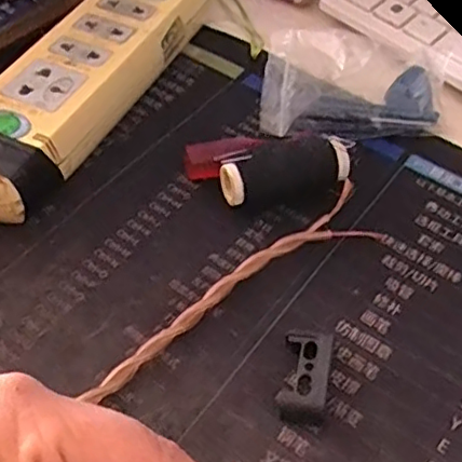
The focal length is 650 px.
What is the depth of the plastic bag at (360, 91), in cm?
36.9
